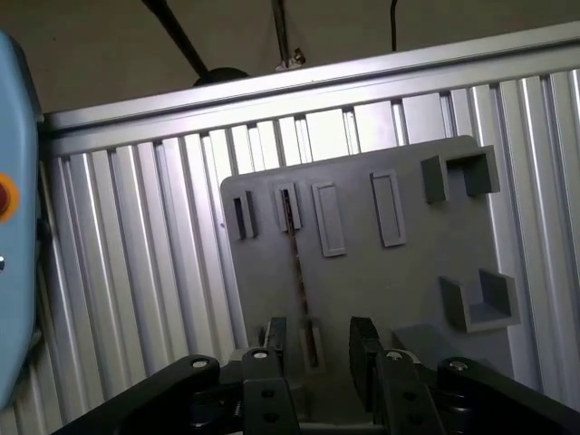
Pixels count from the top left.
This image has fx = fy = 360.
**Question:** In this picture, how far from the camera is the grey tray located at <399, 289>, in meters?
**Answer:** 0.285 meters

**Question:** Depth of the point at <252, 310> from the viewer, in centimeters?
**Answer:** 28.9 centimeters

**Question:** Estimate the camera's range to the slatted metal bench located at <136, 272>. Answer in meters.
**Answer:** 0.300 meters

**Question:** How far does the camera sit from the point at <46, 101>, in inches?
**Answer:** 43.1 inches

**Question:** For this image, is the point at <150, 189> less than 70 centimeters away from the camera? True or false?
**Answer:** true

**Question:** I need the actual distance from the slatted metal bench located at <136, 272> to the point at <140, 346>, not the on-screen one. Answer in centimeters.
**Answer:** 6.3 centimeters

